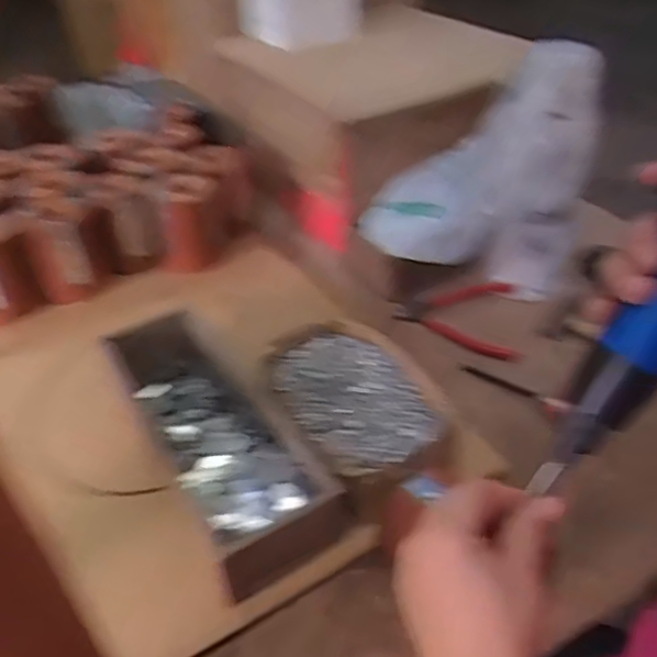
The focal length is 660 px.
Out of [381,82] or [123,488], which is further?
[381,82]

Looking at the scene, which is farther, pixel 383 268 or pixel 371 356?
pixel 383 268

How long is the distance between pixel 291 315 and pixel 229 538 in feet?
1.053

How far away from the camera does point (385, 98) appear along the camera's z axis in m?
0.961

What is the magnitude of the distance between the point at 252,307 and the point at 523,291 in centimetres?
30.9

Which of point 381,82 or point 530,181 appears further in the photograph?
point 381,82

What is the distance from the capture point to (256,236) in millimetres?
833

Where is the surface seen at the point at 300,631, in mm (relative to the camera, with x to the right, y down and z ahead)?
(-20, 214, 464)

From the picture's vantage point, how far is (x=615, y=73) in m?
0.605

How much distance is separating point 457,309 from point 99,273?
1.369 feet

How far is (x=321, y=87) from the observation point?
3.075 feet

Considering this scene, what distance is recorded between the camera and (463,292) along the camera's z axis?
758mm

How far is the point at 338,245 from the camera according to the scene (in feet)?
2.735

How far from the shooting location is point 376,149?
0.751m

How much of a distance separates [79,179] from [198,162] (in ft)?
0.472

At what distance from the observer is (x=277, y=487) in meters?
0.500

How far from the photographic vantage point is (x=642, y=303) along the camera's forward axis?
0.307 m

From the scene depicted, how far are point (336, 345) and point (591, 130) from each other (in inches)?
12.88

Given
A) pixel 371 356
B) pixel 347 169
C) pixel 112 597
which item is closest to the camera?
pixel 112 597

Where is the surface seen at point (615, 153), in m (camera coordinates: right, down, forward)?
(0.288, -0.176, 0.659)

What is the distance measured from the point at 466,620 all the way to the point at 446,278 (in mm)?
506

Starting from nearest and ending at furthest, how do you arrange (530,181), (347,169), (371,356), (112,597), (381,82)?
(112,597)
(371,356)
(530,181)
(347,169)
(381,82)

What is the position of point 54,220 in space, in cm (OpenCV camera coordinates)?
(-29.9, -11.8, 71.7)
